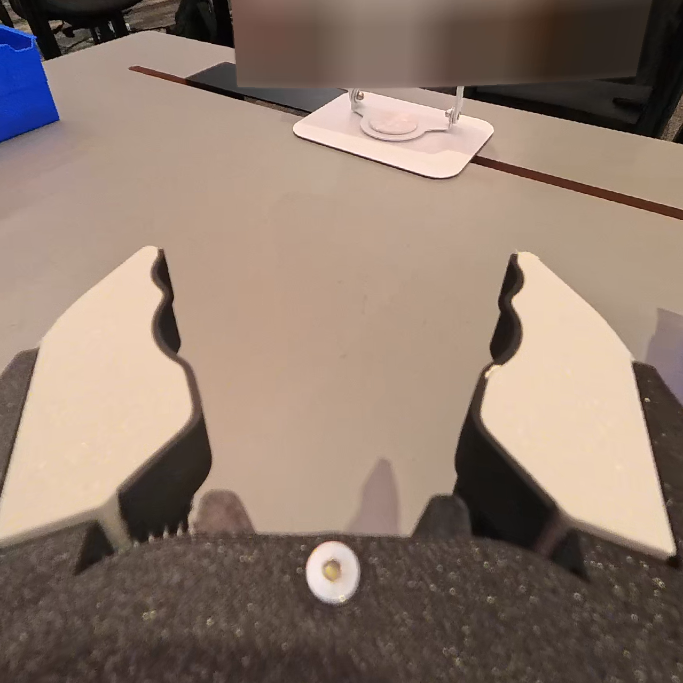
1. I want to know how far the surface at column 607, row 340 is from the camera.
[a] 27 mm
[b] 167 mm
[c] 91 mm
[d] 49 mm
[c]
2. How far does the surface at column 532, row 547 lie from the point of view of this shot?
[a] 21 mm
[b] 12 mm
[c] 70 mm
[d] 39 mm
[c]
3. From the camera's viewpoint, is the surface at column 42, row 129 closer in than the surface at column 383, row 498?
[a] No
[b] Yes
[a]
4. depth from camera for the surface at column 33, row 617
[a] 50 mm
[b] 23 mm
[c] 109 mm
[a]
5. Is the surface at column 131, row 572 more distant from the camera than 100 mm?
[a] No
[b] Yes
[a]
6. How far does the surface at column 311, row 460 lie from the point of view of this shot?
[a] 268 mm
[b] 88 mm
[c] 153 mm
[a]
